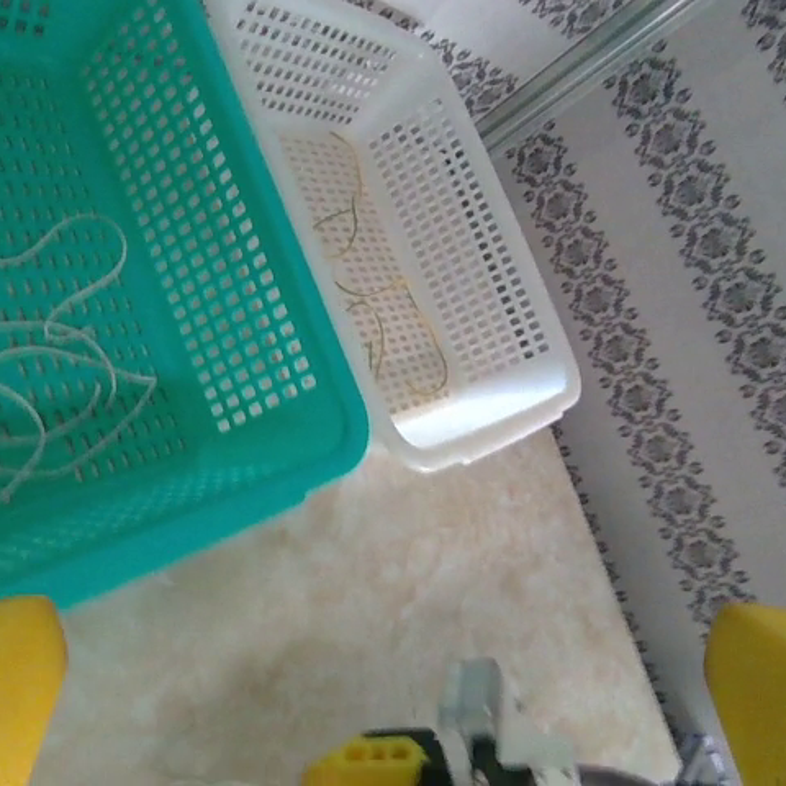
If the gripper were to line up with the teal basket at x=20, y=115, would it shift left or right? left
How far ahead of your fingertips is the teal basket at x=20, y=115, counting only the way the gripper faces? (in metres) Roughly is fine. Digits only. 0.34
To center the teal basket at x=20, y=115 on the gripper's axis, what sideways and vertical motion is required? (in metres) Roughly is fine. left by 0.22, up by 0.06
